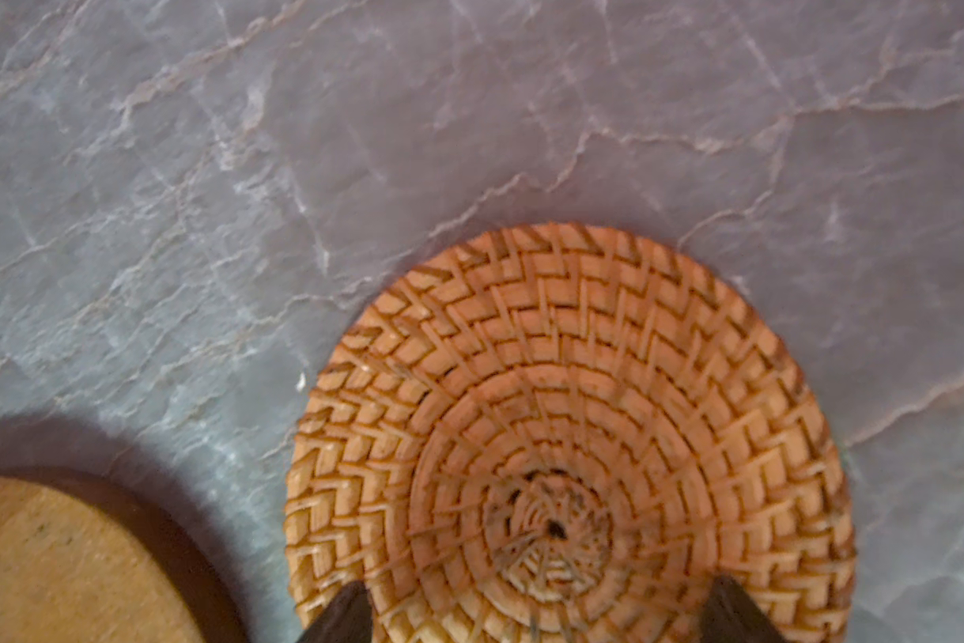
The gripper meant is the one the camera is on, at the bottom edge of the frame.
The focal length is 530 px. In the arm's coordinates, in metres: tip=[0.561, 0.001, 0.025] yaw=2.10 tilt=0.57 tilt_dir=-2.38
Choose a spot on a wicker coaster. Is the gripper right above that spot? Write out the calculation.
Wicker coaster: pixel (568, 386)
Going straight down, the gripper lands at: (535, 607)
Error right in the image ≈ 0.007 m
Error up in the image ≈ 0.039 m
Image right, in the arm's axes = (cos(yaw), sin(yaw)) = (cos(2.10), sin(2.10)) = (-0.505, 0.863)
Image up, in the arm's axes = (-sin(yaw), cos(yaw)) = (-0.863, -0.505)
Move = error right * image right + error up * image up = 0.007 * (-0.505, 0.863) + 0.039 * (-0.863, -0.505) = (-0.037, -0.014) m
Target = tip + move = (0.561, 0.001) + (-0.037, -0.014) = (0.524, -0.013) m
Length of the move = sqrt((-0.037)^2 + (-0.014)^2) = 0.040 m
Lined up (within 0.02 m)? 0.040 >= 0.02, so no
